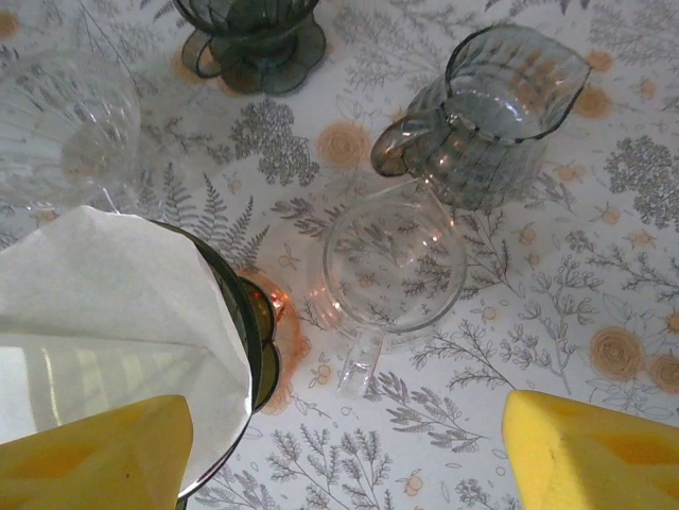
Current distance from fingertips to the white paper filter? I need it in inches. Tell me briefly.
The fingertips are 4.3 in from the white paper filter.

